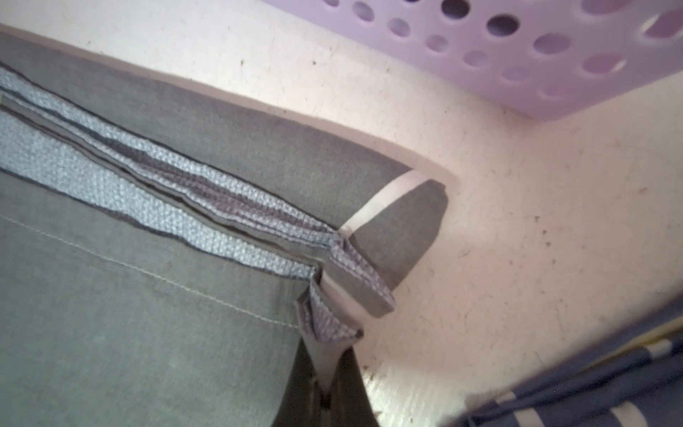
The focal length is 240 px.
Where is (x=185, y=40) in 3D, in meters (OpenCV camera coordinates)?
(-0.072, -0.079, 0.117)

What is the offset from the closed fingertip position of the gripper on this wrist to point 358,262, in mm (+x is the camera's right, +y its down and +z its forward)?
(10, -32, 3)

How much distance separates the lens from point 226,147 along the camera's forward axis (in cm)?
10.3

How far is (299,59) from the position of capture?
113 millimetres

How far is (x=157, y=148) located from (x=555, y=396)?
19.3 cm

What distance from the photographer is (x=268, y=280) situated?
0.331 ft

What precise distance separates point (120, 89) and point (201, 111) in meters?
0.039

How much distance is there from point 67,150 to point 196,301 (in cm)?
8.1

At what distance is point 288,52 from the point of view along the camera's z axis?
113 millimetres

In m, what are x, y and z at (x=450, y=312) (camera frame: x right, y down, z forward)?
(0.054, 0.042, 0.109)

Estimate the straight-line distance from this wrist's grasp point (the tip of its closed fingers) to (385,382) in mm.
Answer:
38

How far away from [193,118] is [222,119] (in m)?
0.013

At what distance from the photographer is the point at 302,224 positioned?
0.100 metres

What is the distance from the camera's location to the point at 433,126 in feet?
0.357

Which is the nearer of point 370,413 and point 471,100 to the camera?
point 370,413

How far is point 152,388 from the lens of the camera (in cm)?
9.9

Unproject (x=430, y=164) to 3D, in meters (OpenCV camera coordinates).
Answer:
(0.045, -0.021, 0.109)

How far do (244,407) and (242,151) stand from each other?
0.101 metres

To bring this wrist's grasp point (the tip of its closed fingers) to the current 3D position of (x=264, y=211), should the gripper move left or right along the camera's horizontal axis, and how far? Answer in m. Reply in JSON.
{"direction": "left", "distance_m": 0.029}

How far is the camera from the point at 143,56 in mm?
118

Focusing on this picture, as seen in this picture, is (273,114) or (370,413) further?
(273,114)

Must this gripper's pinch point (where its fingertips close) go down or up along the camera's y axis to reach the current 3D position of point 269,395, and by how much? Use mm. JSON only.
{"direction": "down", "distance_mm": 21}

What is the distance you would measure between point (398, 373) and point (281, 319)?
0.198 ft

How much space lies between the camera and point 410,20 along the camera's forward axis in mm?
84
